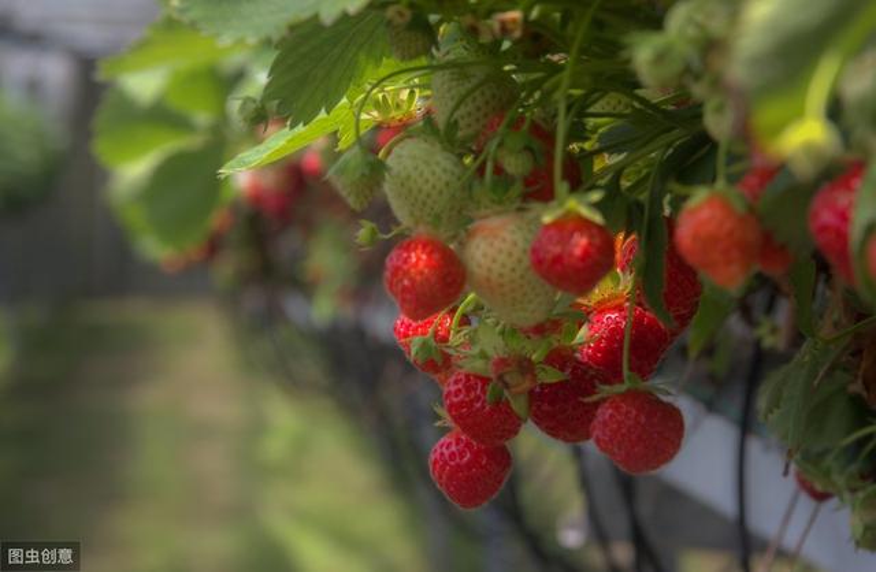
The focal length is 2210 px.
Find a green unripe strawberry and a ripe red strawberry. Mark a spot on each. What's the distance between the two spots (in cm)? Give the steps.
Green unripe strawberry: at (507, 268), depth ≈ 77.7 cm
Ripe red strawberry: at (835, 219), depth ≈ 65.4 cm
Gap in the image plane ≈ 9.4 cm
Depth gap = 77.7 − 65.4 = 12.3 cm
Total distance = √(gap in the image plane² + depth gap²) = √(9.4² + 12.3²) = 15.5 cm
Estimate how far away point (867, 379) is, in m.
1.004
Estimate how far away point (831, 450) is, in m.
1.032
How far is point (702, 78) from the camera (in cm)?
68.3
